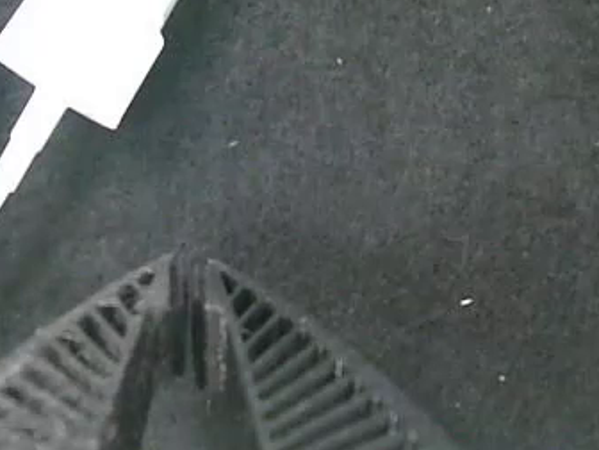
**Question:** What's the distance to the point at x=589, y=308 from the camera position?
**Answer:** Approx. 14.4 centimeters

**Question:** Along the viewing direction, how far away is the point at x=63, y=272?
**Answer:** Approx. 13.7 centimeters

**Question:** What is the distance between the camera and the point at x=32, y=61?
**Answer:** Approx. 11.7 centimeters

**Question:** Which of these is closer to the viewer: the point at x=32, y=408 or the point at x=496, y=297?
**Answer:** The point at x=32, y=408

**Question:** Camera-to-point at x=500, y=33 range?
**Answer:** Approx. 14.4 centimeters

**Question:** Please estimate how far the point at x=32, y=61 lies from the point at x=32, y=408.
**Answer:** Approx. 5.2 centimeters

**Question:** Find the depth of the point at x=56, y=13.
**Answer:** Approx. 11.8 centimeters

